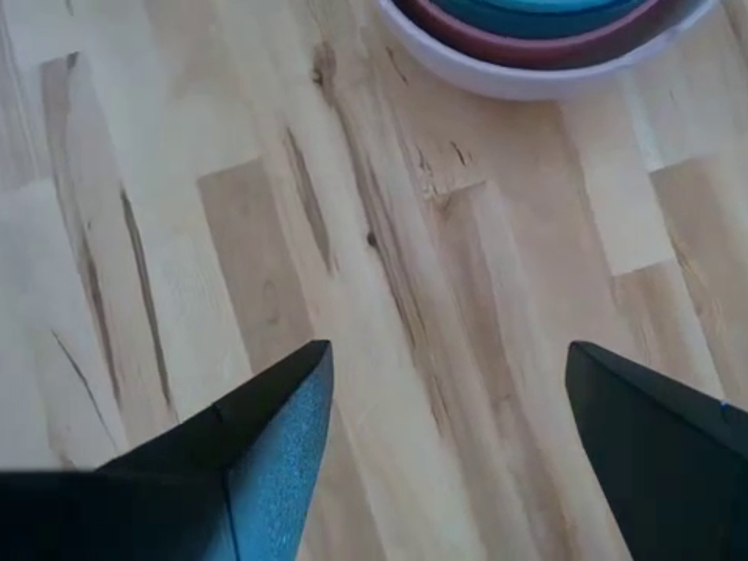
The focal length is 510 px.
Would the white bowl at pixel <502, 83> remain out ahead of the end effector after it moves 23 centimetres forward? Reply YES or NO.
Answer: NO
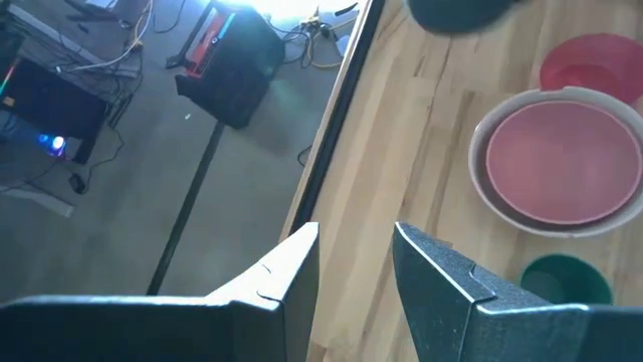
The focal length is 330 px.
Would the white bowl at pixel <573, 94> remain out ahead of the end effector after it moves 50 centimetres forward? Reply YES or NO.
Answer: NO
